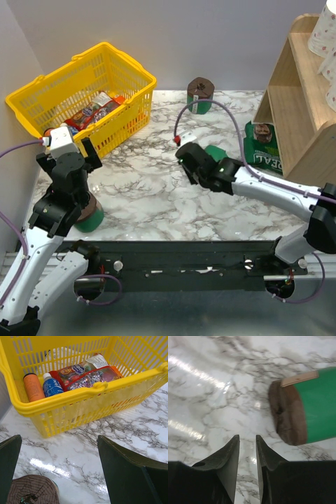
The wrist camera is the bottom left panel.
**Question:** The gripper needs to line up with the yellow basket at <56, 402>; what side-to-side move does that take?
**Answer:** 6 millimetres to the left

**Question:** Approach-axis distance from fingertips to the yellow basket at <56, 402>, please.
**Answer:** 84 millimetres

